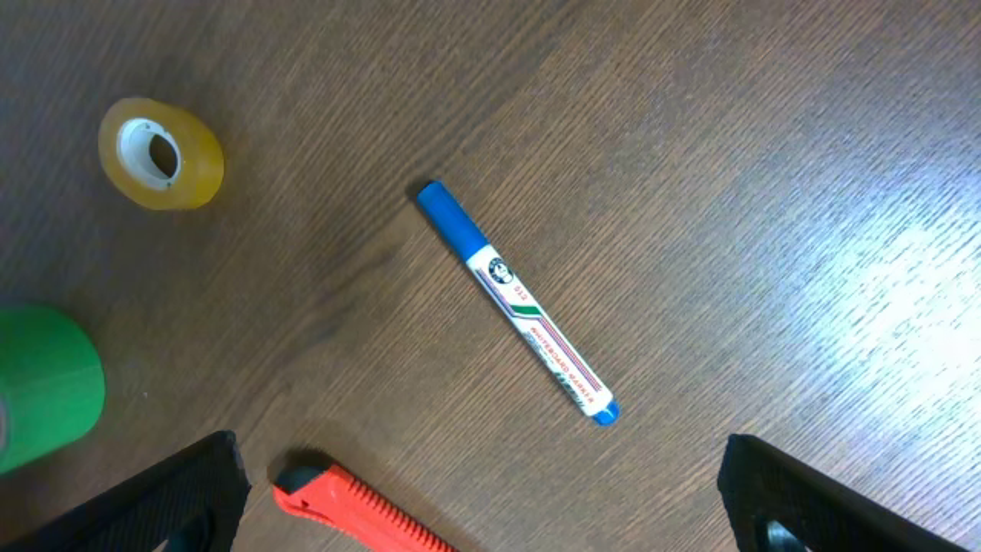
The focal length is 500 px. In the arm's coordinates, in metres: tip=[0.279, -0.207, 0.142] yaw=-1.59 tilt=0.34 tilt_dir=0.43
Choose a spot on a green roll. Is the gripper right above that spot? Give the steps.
Green roll: pixel (52, 381)
Where the gripper would land: (533, 314)
Gap right in the image ≈ -0.254 m
Gap up in the image ≈ -0.043 m
Image right, in the arm's axes = (cos(yaw), sin(yaw)) = (cos(-1.59), sin(-1.59)) = (-0.019, -1.000)
Image up, in the arm's axes = (-sin(yaw), cos(yaw)) = (1.000, -0.019)
Move = gap right × image right + gap up × image up = -0.254 × (-0.019, -1.000) + (-0.043) × (1.000, -0.019) = (-0.038, 0.255) m
Target = tip + move = (0.279, -0.207) + (-0.038, 0.255) = (0.241, 0.048) m
Distance to move = √((-0.038)² + 0.255²) = 0.258 m
Lined up (within 0.02 m)? 0.258 ≥ 0.02, so no
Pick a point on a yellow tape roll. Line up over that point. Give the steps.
Yellow tape roll: pixel (161, 160)
Where the gripper would land: (533, 314)
Gap right in the image ≈ -0.199 m
Gap up in the image ≈ 0.074 m
Image right, in the arm's axes = (cos(yaw), sin(yaw)) = (cos(-1.59), sin(-1.59)) = (-0.019, -1.000)
Image up, in the arm's axes = (-sin(yaw), cos(yaw)) = (1.000, -0.019)
Move = gap right × image right + gap up × image up = -0.199 × (-0.019, -1.000) + 0.074 × (1.000, -0.019) = (0.078, 0.198) m
Target = tip + move = (0.279, -0.207) + (0.078, 0.198) = (0.357, -0.009) m
Distance to move = √(0.078² + 0.198²) = 0.213 m
Lined up already (within 0.02 m)? 0.213 ≥ 0.02, so no
